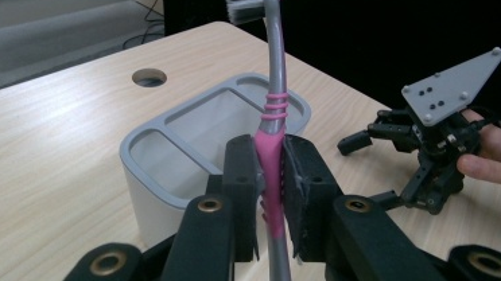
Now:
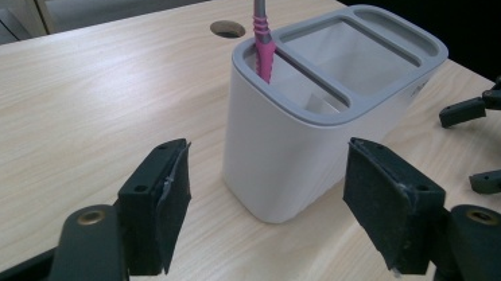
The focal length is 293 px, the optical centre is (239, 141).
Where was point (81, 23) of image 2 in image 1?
[12, 53]
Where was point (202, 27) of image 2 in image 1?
[125, 77]
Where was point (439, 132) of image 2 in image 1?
[338, 160]
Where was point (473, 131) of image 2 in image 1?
[366, 155]
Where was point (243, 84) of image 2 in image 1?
[127, 172]
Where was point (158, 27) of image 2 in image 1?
[79, 82]
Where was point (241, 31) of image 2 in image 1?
[163, 77]
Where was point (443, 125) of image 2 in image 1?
[342, 153]
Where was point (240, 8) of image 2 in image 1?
[164, 53]
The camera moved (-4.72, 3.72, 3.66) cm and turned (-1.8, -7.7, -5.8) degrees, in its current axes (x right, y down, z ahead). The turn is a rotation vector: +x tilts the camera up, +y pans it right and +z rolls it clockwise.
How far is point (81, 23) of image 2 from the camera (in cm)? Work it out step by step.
Same point in image 1: (12, 53)
Lens distortion: small
Without the rotation = (12, 53) rotated by (1.8, 7.7, 5.8) degrees = (77, 32)
Parallax in y = 32 − 23 = 9 px, too small to triangulate
Estimated depth ≈ 159.9 cm
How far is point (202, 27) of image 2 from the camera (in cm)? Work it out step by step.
Same point in image 1: (125, 77)
Lens distortion: small
Without the rotation = (125, 77) rotated by (1.8, 7.7, 5.8) degrees = (175, 61)
Parallax in y = 61 − 27 = 34 px
Pixels from centre = 61 − 141 = -80 px
Depth = (focal length × move down − pixels from centre × move ahead) / parallax = (293 × 3.72 − (-80) × 3.66) / 34 = (1089.96 − (-292.8)) / 34 = 1382.76 / 34 = 40.7 cm
